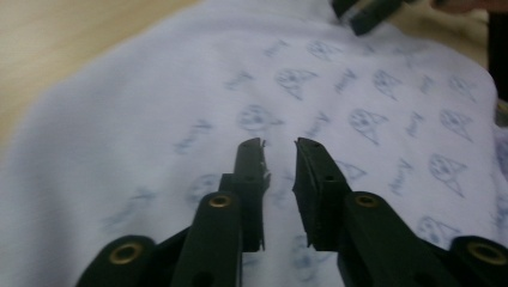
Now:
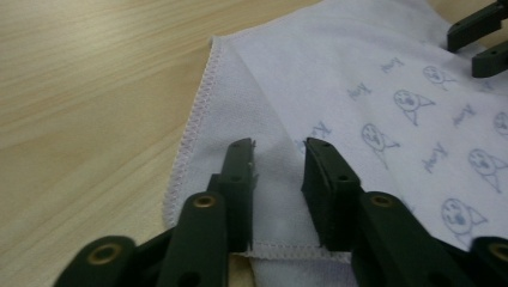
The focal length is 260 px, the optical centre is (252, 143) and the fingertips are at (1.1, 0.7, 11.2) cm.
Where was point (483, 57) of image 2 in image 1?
[359, 19]
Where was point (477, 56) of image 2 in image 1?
[354, 18]
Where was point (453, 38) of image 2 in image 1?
[337, 7]
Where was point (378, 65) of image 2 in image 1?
[261, 50]
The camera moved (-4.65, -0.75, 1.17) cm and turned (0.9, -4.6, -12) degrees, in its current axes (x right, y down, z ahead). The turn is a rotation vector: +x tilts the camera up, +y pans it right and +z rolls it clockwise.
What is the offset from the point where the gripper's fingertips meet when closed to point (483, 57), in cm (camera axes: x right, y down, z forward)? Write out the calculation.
Same point in image 1: (359, 19)
Lens distortion: small
Without the rotation = (359, 19) rotated by (-0.9, 4.6, 12) degrees = (408, 47)
Disparity in x = 408 - 483 = -75 px
Pixels from centre = 408 - 252 = 156 px
Depth = (focal length * move right - pixels from centre * move ahead) / disparity = (260 * (-4.65) - 156 * 1.17) / (-75) = (-1209 - 182.52) / (-75) = -1391.52 / (-75) = 18.6 cm
Right of the camera: about 16.7 cm
Down from the camera: about -6.1 cm
From the fingertips = (right, down, depth) - fingertips = (16.7, -6.1, 18.6) - (1.1, 0.7, 11.2) = (15.6, -6.8, 7.4) cm
Is that point where the fingertips would close? no
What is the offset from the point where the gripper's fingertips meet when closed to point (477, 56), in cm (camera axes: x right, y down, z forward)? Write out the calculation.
Same point in image 1: (354, 18)
Lens distortion: small
Without the rotation = (354, 18) rotated by (-0.9, 4.6, 12) degrees = (403, 45)
Disparity in x = 403 - 477 = -74 px
Pixels from centre = 403 - 252 = 151 px
Depth = (focal length * move right - pixels from centre * move ahead) / disparity = (260 * (-4.65) - 151 * 1.17) / (-74) = (-1209 - 176.67) / (-74) = -1385.67 / (-74) = 18.7 cm
Right of the camera = (x - centre x) * depth / focal length = (477 - 252) * 18.7 / 260 = 16.2 cm
Down from the camera = (y - centre y) * depth / focal length = (56 - 143) * 18.7 / 260 = -6.3 cm
From the fingertips = (right, down, depth) - fingertips = (16.2, -6.3, 18.7) - (1.1, 0.7, 11.2) = (15.1, -7.0, 7.5) cm
Is that point where the fingertips would close? no
